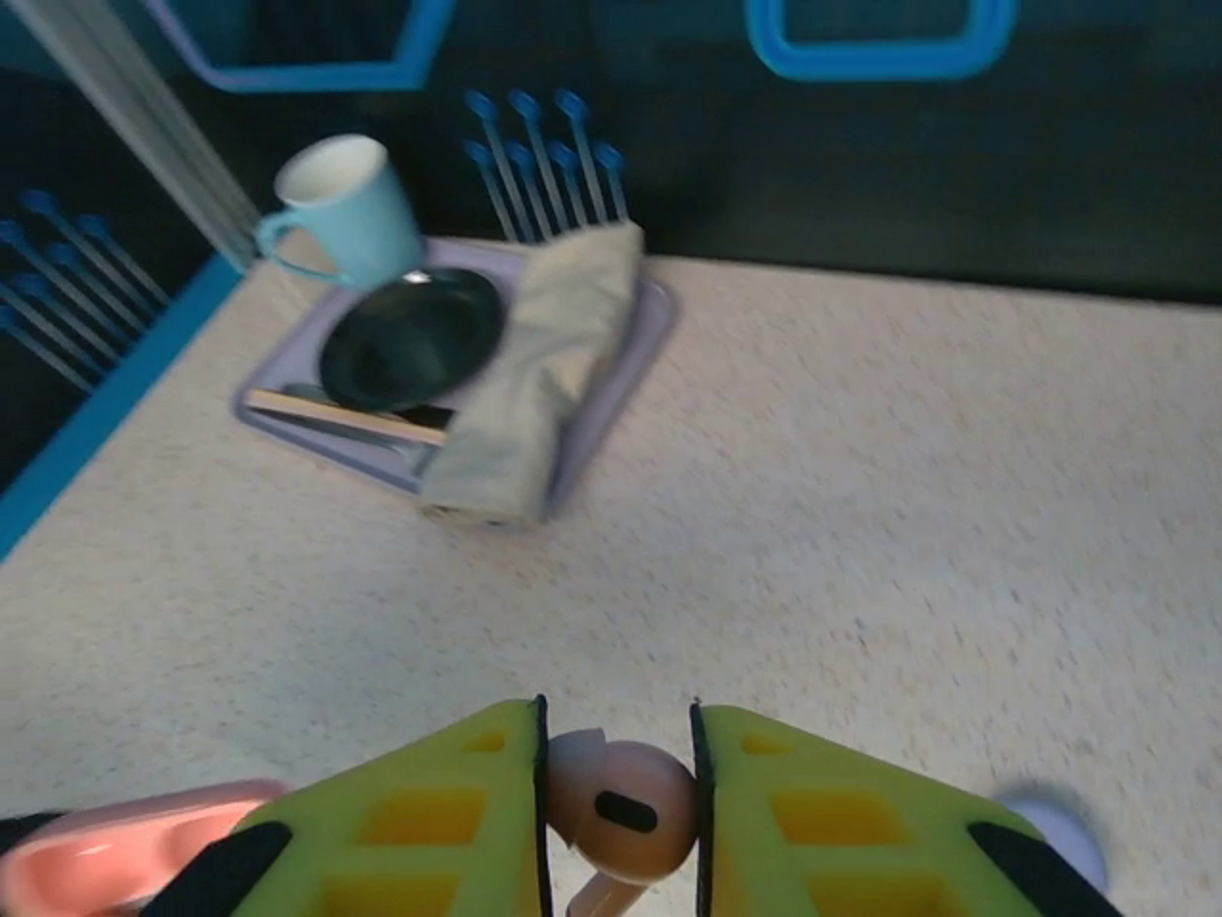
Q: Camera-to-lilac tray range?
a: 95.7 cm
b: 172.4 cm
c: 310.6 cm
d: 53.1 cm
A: d
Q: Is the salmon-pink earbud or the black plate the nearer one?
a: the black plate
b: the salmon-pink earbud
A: b
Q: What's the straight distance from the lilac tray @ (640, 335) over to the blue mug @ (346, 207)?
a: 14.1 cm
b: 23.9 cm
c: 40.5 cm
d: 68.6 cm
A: b
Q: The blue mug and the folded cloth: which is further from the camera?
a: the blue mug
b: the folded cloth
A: a
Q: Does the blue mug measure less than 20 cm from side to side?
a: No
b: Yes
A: b
